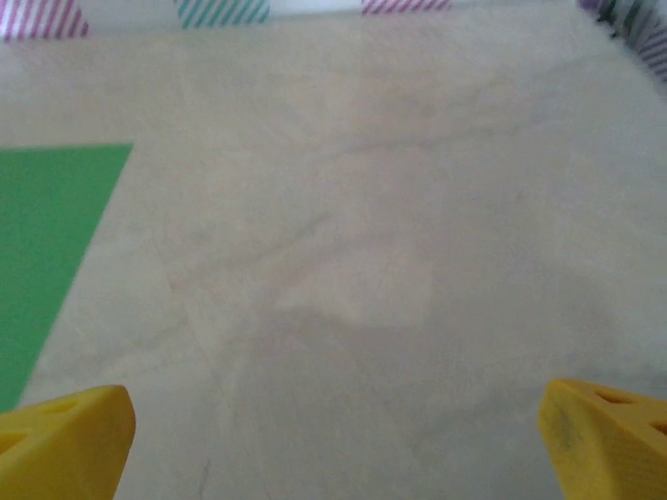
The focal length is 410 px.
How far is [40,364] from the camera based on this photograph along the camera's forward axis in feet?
0.635

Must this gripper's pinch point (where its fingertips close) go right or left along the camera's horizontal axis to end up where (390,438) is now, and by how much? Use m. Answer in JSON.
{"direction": "right", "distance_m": 0.024}

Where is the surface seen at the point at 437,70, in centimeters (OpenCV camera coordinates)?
(8.7, -14.5, 32.7)

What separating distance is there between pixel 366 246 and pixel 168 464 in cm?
13.9

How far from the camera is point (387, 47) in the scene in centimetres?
35.0

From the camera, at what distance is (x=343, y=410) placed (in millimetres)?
177

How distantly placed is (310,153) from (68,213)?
15.6 cm

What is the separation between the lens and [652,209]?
0.236m

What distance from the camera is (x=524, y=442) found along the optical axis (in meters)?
0.167

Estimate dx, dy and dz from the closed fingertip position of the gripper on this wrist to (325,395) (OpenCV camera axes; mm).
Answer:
(-3, 29, 88)

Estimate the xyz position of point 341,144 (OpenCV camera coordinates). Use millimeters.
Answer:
(9, -73, 279)

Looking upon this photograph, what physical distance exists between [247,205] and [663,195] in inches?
9.80

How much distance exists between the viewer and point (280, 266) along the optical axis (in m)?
0.222

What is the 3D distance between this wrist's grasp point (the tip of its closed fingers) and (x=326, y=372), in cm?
9.6

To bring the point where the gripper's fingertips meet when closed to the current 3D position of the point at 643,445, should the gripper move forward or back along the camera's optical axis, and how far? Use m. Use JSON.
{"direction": "back", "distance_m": 0.029}

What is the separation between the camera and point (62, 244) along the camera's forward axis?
0.775ft

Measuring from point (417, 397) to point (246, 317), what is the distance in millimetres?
90

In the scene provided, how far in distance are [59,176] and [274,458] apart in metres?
0.231

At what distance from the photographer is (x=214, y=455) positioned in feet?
0.552

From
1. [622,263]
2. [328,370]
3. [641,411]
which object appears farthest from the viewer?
[622,263]

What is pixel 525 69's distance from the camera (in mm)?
324

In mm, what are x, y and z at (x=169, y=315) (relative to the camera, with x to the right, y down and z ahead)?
(-81, 32, 207)

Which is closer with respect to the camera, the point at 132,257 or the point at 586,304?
the point at 586,304

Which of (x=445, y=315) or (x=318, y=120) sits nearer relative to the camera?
(x=445, y=315)

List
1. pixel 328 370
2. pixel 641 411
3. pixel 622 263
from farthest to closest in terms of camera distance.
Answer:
pixel 622 263
pixel 328 370
pixel 641 411

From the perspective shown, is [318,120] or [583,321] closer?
[583,321]

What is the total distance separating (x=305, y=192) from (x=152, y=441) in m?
0.155
